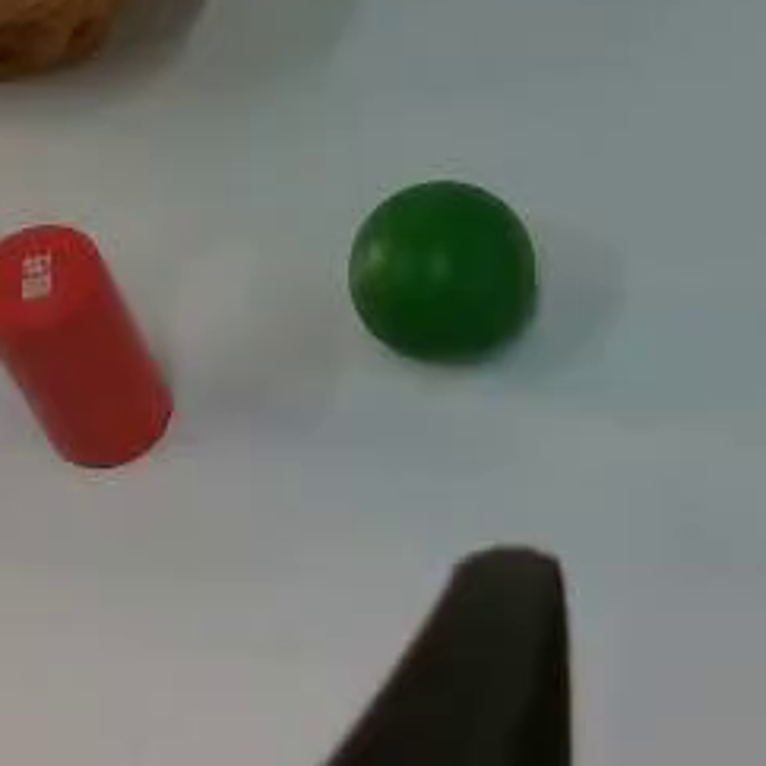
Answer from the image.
Does a 11 cm opening suffice to grasp the ball across its width?
=> Yes.
what is distance between the cylinder at (71, 346) and the ball at (438, 273)
Report lengths in cm.
=> 8 cm.
What is the depth value of the cylinder, in cm?
=> 42 cm.
Give me the range from the camera to the ball. Report lengths in cm.
=> 44 cm.
